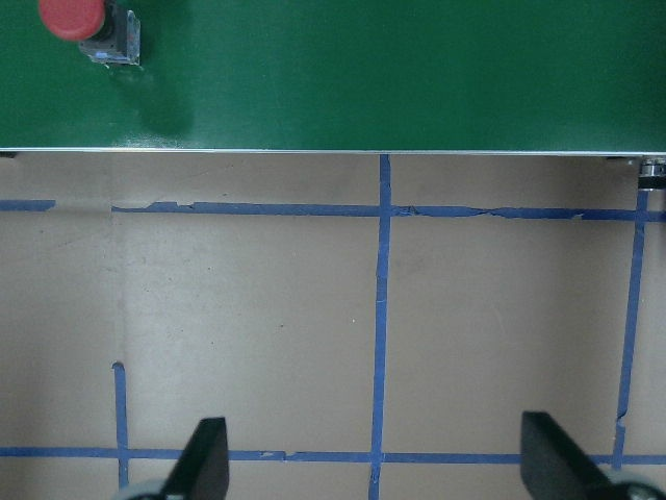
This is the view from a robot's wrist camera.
Exercise: find the lateral displacement from the fingertips to the red button. Roughly is fine.
left 17 centimetres
Along the approach axis only, how far from the fingertips to the red button? Roughly is fine.
14 centimetres
Determine the vertical component, in the gripper camera image, of the red button's offset from the gripper's pointing line. Roughly is fine.
up 18 centimetres
